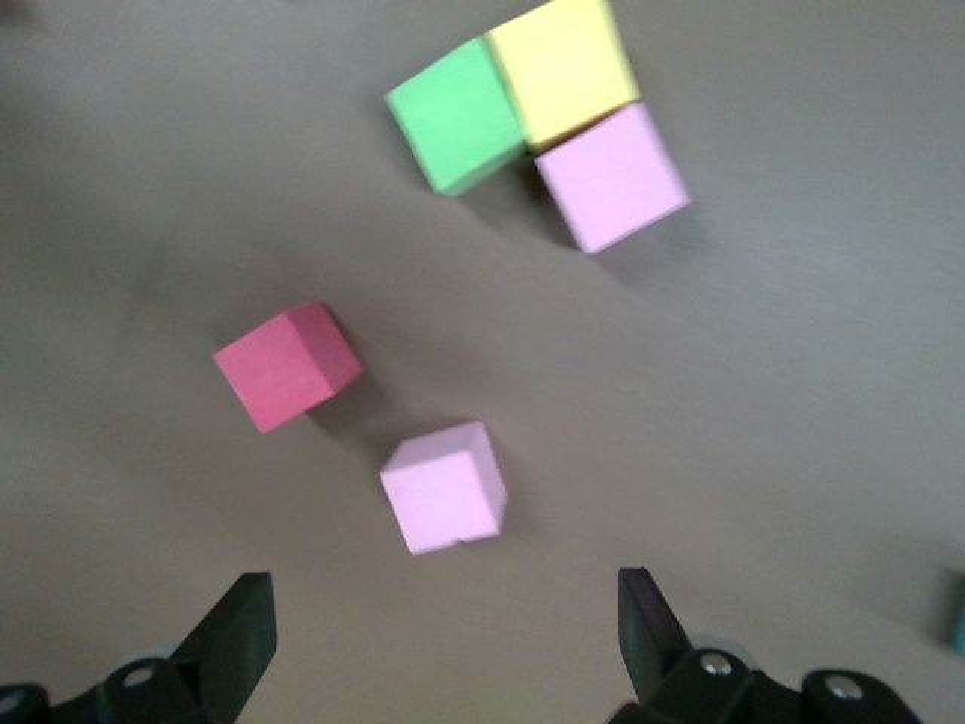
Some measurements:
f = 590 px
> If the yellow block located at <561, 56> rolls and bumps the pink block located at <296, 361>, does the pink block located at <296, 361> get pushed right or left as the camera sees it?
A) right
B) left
B)
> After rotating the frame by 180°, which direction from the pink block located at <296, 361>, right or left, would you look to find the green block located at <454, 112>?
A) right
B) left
B)
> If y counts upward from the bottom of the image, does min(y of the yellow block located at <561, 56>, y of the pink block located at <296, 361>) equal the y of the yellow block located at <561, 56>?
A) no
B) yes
A)
